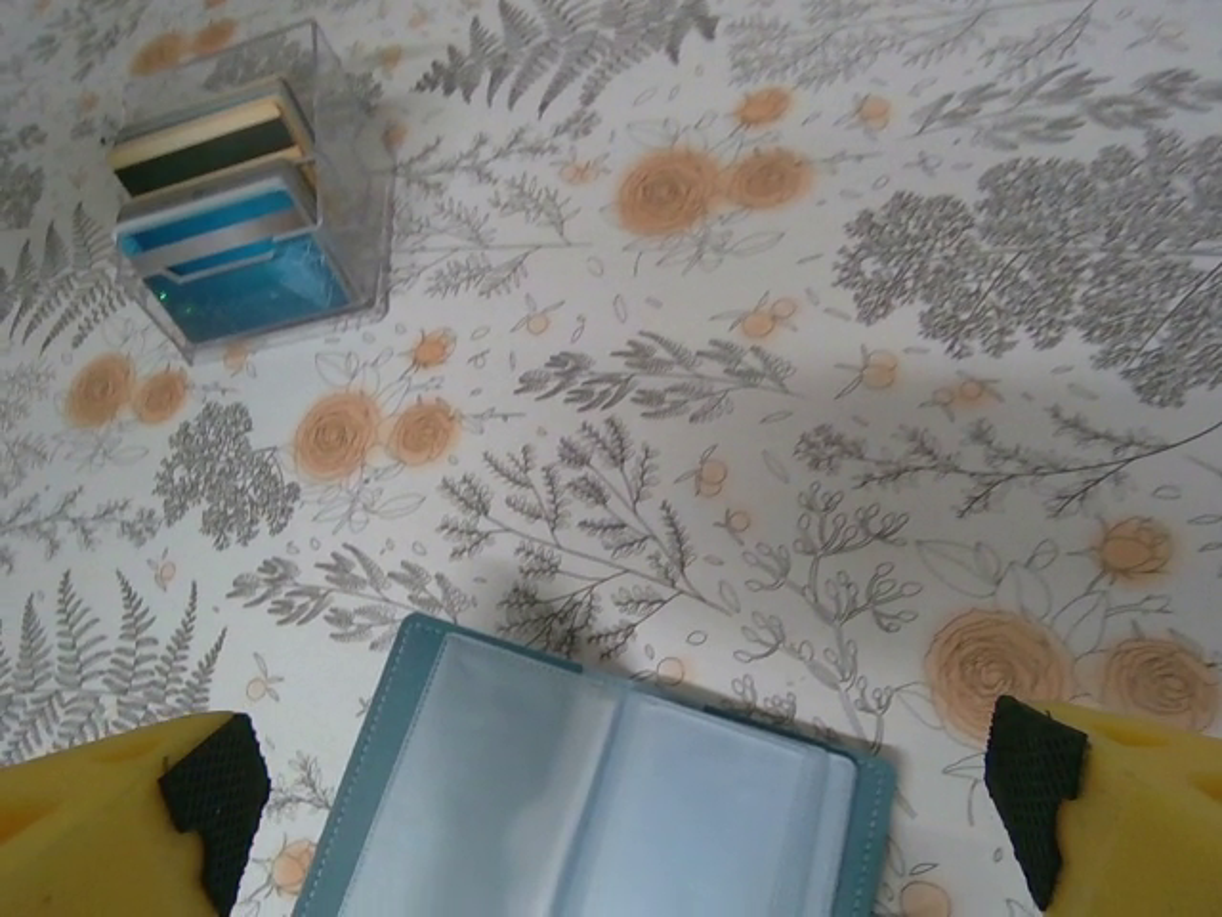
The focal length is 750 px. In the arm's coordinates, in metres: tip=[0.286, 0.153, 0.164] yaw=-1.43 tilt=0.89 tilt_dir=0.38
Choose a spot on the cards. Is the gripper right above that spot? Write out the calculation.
Cards: pixel (216, 213)
Spot straight below the gripper: (759, 769)
Error right in the picture ~ -0.193 m
Error up in the picture ~ 0.211 m
Picture right, in the arm's axes = (cos(yaw), sin(yaw)) = (cos(-1.43), sin(-1.43)) = (0.140, -0.990)
Picture up, in the arm's axes = (-sin(yaw), cos(yaw)) = (0.990, 0.140)
Move = error right * picture right + error up * picture up = -0.193 * (0.140, -0.990) + 0.211 * (0.990, 0.140) = (0.182, 0.221) m
Target = tip + move = (0.286, 0.153) + (0.182, 0.221) = (0.468, 0.374) m
Length of the move = sqrt(0.182**2 + 0.221**2) = 0.286 m
Lined up (within 0.02 m)? 0.286 >= 0.02, so no
